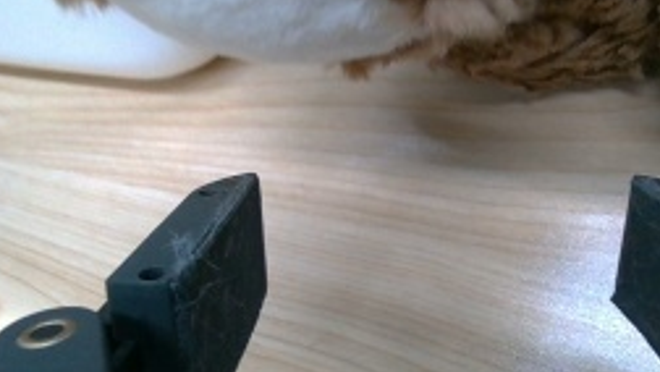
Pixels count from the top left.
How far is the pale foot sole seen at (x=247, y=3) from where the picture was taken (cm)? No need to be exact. 9 centimeters
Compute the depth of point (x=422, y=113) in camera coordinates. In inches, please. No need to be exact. 7 inches
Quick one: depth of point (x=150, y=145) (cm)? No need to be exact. 19 centimeters
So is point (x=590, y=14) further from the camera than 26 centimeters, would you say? no
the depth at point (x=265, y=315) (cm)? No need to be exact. 14 centimeters
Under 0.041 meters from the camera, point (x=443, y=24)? no
